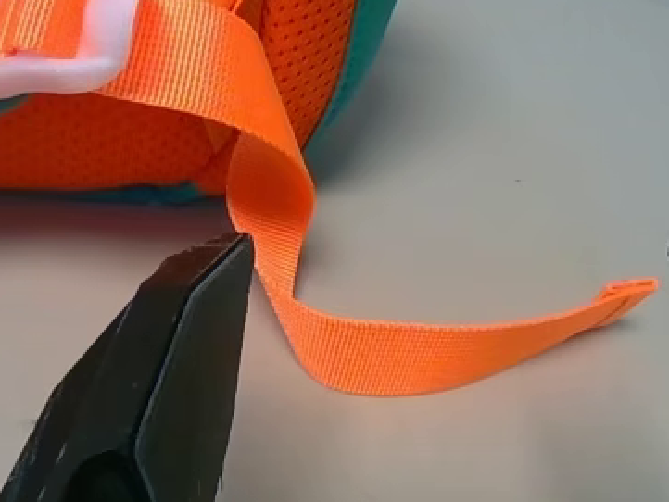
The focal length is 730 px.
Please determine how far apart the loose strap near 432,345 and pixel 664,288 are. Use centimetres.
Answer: 10.4cm
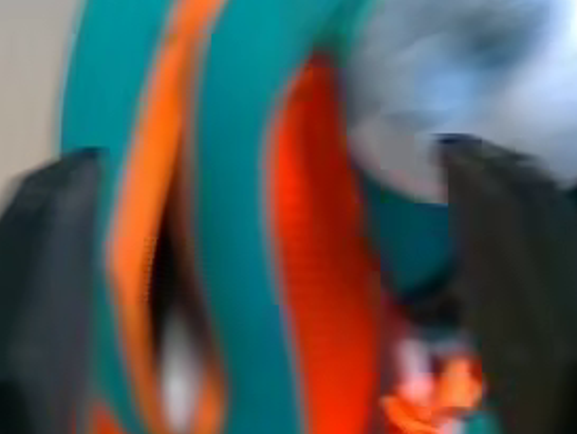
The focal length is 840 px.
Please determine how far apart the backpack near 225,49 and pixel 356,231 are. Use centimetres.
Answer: 7.3cm
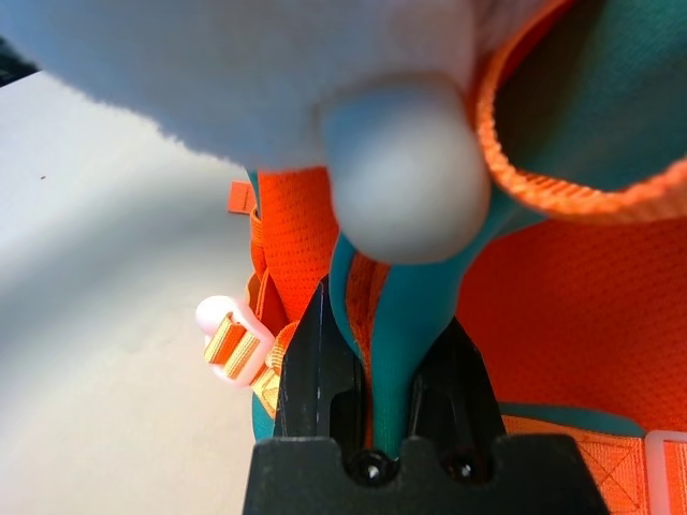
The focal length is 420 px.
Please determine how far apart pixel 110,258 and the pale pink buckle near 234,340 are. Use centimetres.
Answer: 21.5cm
